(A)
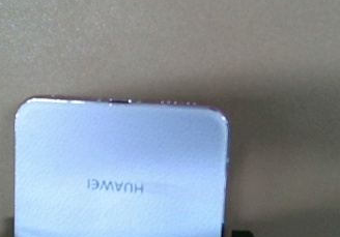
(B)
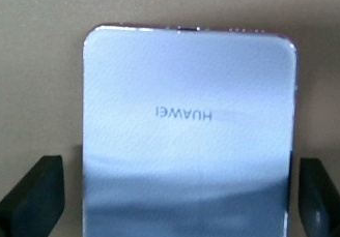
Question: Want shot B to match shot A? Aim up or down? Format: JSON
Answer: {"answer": "up"}

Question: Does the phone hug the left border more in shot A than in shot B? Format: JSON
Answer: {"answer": "yes"}

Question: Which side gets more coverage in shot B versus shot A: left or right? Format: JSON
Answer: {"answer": "left"}

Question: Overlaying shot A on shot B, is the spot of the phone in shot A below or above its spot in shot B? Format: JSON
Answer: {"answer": "below"}

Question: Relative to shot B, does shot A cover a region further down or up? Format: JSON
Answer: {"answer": "up"}

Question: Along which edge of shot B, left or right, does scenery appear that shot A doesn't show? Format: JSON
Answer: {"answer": "left"}

